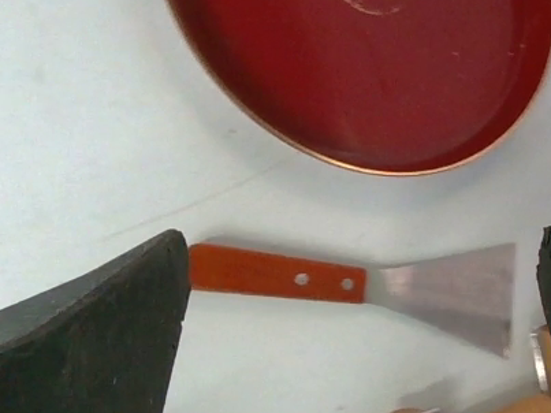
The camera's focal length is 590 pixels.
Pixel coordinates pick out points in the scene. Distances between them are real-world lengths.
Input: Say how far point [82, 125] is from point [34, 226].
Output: ~58 millimetres.
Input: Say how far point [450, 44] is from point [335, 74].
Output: ~97 millimetres.
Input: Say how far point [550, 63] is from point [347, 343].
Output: ~250 millimetres.
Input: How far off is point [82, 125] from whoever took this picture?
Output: ~336 millimetres.
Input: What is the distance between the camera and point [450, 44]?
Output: ~408 millimetres.
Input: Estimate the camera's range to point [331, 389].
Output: ~365 millimetres.
